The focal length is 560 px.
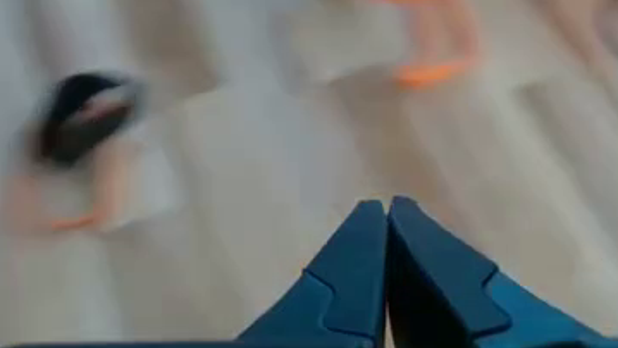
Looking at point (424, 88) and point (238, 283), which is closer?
point (238, 283)

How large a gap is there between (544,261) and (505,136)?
0.06 metres

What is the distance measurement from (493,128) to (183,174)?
0.16 metres

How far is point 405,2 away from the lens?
12.00 inches

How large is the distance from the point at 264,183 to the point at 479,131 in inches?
4.43

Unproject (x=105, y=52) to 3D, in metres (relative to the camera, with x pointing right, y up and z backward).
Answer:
(-0.105, 0.063, -0.291)

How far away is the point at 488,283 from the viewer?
7.0 cm

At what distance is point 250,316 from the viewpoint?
251 mm

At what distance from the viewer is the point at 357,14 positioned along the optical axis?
11.89 inches

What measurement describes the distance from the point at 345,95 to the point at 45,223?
0.15 meters

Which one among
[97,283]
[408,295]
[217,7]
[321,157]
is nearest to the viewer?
[408,295]

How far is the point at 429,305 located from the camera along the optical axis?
0.238ft

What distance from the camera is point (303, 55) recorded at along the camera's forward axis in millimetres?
293

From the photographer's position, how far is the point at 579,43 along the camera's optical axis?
0.984 ft

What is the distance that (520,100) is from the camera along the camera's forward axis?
28.8 cm

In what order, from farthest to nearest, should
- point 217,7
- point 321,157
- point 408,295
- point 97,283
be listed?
point 217,7
point 321,157
point 97,283
point 408,295

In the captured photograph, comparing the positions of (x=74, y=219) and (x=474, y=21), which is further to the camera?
(x=474, y=21)

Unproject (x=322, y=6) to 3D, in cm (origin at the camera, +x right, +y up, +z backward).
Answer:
(0.8, 9.3, -30.3)

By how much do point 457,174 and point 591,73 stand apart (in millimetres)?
101

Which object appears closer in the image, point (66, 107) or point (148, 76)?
point (66, 107)

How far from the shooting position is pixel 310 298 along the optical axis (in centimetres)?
6.7

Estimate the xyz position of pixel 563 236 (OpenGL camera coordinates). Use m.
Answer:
(0.123, -0.030, -0.265)

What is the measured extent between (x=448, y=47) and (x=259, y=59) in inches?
4.05
